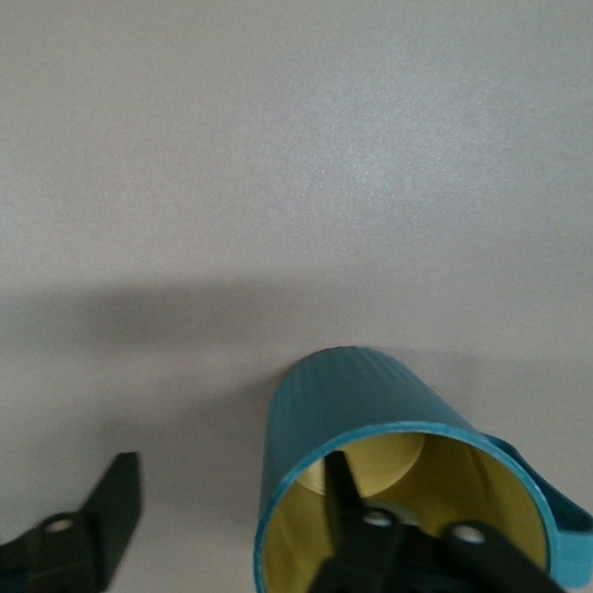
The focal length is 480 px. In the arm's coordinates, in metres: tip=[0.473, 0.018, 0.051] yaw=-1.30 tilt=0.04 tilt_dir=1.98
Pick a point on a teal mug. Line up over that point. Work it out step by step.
Teal mug: pixel (423, 463)
Spot straight below the gripper: (243, 412)
Offset right in the picture ≈ 0.080 m
Offset up in the picture ≈ -0.018 m
Picture right, in the arm's axes = (cos(yaw), sin(yaw)) = (cos(-1.30), sin(-1.30)) = (0.267, -0.964)
Picture up, in the arm's axes = (-sin(yaw), cos(yaw)) = (0.964, 0.267)
Move = offset right × picture right + offset up × picture up = 0.080 × (0.267, -0.964) + (-0.018) × (0.964, 0.267) = (0.004, -0.082) m
New position = tip + move = (0.473, 0.018) + (0.004, -0.082) = (0.477, -0.064) m
Length of the move = √(0.004² + (-0.082)²) = 0.082 m
Lined up before moving (within 0.02 m)? 0.082 ≥ 0.02, so no
